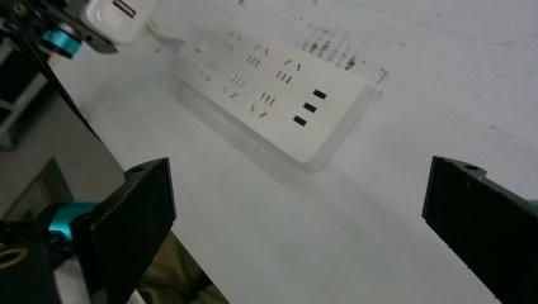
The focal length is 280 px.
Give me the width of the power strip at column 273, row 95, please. About 8.6 centimetres
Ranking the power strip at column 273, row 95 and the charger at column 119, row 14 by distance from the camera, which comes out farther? The power strip
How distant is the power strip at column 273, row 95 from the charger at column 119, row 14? About 13.2 centimetres
